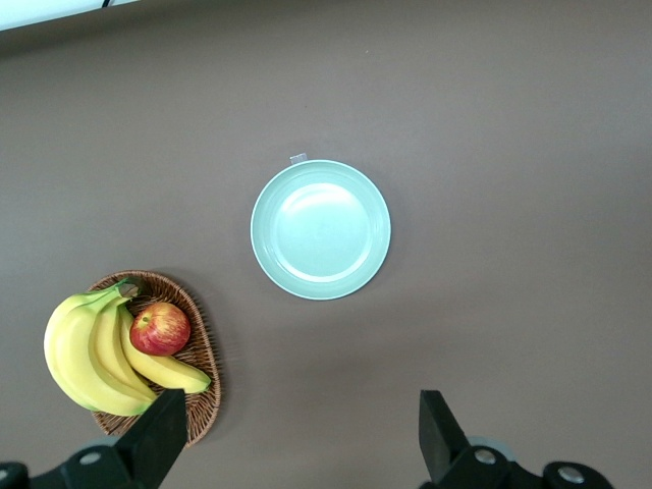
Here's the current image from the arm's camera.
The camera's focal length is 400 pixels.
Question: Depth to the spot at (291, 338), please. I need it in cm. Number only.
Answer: 59.3

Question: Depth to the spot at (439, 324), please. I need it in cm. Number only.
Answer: 57.9

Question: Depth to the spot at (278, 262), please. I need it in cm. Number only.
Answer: 57.3

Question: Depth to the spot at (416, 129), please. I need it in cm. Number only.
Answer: 56.5

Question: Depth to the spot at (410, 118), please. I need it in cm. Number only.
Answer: 56.4

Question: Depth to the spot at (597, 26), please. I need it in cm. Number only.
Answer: 54.2

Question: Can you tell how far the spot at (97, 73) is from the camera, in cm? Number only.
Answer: 58.6

